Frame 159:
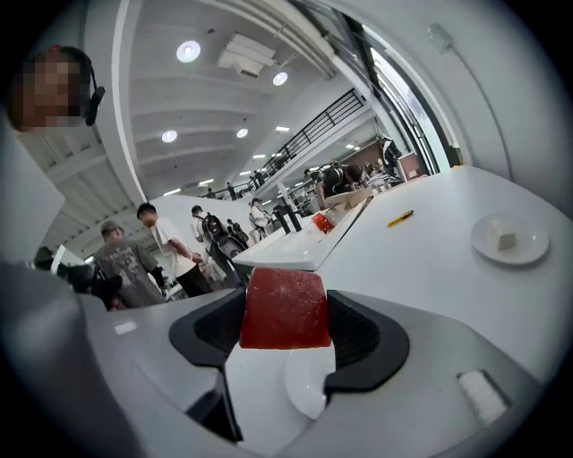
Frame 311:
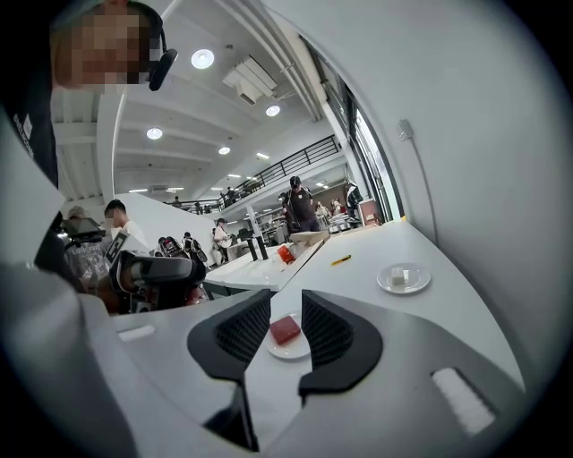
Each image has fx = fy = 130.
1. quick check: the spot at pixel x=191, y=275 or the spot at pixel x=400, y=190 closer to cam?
The spot at pixel x=191, y=275, it seems.
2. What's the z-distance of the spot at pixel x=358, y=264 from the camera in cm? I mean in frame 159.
Its depth is about 29.9 cm.
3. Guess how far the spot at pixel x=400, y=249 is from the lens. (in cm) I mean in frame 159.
It's 25.5 cm away.
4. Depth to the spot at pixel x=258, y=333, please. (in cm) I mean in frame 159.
Looks like 7.3 cm.
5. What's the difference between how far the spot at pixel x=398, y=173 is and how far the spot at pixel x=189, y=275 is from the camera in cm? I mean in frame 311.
The spot at pixel x=398, y=173 is 53.1 cm farther back.
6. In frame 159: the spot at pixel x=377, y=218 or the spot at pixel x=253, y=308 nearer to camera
The closer one is the spot at pixel x=253, y=308.
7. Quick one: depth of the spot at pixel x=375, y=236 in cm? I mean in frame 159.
Roughly 37.2 cm from the viewpoint.
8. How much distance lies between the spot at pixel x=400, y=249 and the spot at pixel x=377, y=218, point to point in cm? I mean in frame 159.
Looks like 26.6 cm.
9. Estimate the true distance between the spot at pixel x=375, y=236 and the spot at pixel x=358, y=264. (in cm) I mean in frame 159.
I get 13.8 cm.
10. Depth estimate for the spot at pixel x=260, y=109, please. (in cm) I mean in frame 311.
Roughly 400.1 cm.
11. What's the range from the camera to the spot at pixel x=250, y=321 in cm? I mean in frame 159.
Depth: 7.6 cm.
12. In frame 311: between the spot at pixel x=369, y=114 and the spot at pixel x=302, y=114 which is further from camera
The spot at pixel x=302, y=114 sits farther back.
